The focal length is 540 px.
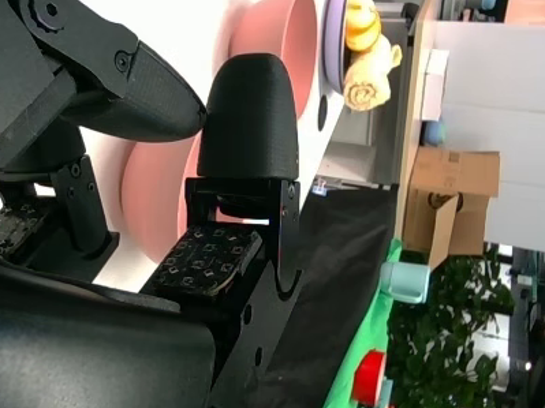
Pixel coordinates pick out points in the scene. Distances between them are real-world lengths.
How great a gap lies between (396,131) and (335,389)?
1230 mm

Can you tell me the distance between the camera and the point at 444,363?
12.968 feet

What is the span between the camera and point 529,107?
2.119 m

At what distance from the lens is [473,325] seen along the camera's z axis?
4093 mm

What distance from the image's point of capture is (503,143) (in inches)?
87.55

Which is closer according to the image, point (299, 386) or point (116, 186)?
point (116, 186)

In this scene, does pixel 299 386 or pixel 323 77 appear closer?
pixel 323 77

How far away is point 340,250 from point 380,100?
0.399 meters

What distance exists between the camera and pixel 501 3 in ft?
7.917

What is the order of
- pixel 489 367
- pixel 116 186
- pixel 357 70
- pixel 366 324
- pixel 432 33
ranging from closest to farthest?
1. pixel 116 186
2. pixel 357 70
3. pixel 366 324
4. pixel 432 33
5. pixel 489 367

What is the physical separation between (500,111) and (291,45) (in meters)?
1.867

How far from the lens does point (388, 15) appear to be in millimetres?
1832

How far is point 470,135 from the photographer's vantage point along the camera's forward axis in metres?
2.231

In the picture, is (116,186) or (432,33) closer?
(116,186)

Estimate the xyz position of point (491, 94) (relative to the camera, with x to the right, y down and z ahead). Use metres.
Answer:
(0.829, -0.417, 2.124)

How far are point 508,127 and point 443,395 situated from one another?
7.877 feet

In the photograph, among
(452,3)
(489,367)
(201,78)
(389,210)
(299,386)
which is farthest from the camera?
(489,367)

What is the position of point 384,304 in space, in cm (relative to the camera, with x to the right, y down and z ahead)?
(23.0, 21.0, 113.9)

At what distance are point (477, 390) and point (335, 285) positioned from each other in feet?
10.944

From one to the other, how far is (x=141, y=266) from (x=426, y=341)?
3862 millimetres

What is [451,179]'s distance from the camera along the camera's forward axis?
6.904 feet

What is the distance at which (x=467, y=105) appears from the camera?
2165 mm

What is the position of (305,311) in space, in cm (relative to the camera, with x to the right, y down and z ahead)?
(5.9, 20.2, 101.6)
